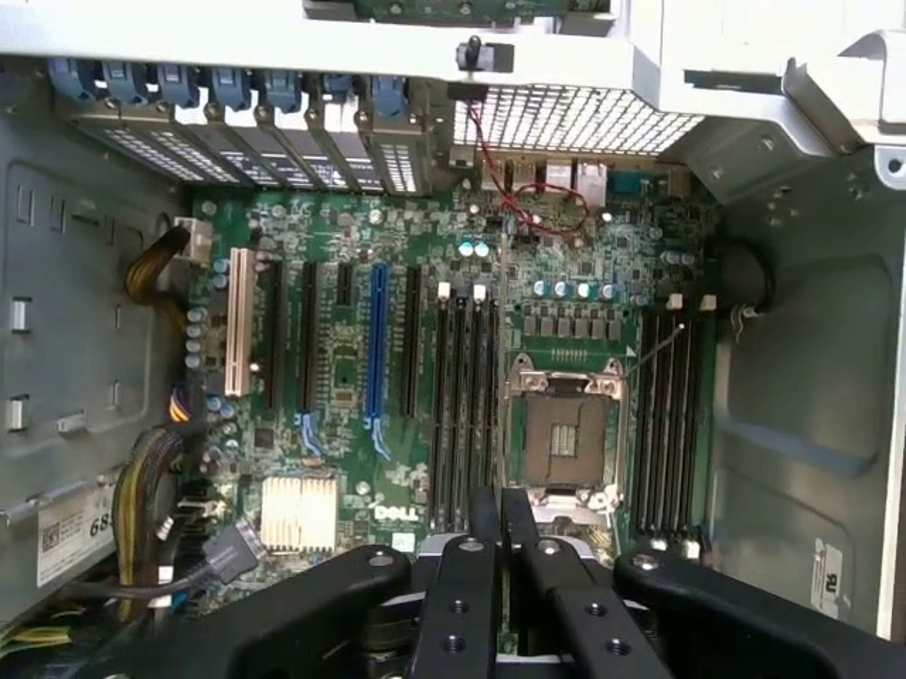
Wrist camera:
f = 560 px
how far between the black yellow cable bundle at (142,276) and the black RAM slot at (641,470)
299 millimeters.

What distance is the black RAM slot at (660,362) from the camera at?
342 millimeters.

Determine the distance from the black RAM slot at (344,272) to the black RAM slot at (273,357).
66 millimeters.

